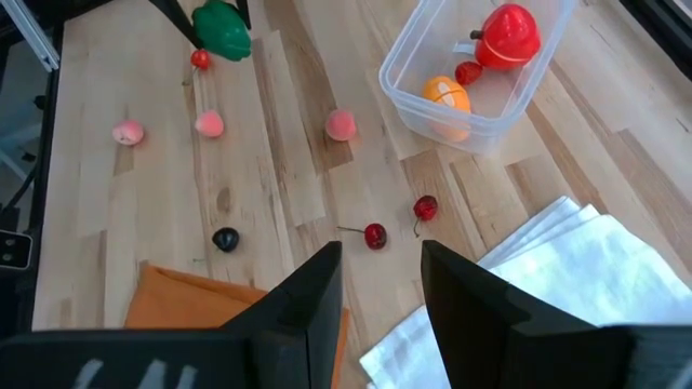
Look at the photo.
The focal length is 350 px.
Q1. Answer with one object name: which is farther from the gripper's fingertips, the pink fruit located at (128,131) or the cherry located at (375,232)? Return JSON.
A1. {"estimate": "pink fruit"}

Q2. Compared to the orange toy fruit located at (443,91), is the pink fruit located at (128,131) more to the left or to the right in this photo? Return JSON.
A2. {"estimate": "left"}

Q3. The orange toy fruit located at (443,91) won't move. To reach it, does the cherry located at (375,232) go up or down in the image? Return JSON.
A3. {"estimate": "up"}

Q4. Is advancing the gripper 60 cm too little to take its fingertips up to the orange toy fruit located at (443,91)? Return JSON.
A4. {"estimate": false}

